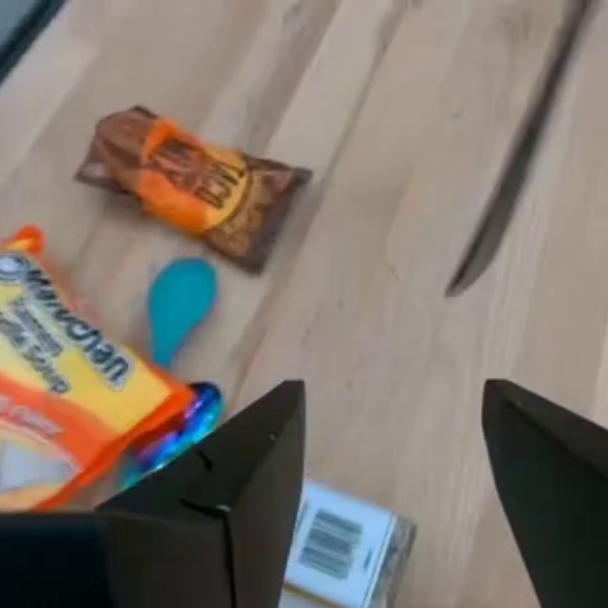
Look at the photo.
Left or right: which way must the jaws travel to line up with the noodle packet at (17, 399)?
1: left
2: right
1
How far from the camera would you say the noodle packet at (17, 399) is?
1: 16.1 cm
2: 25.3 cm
2
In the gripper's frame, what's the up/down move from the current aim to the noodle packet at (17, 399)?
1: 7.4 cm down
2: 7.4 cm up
1
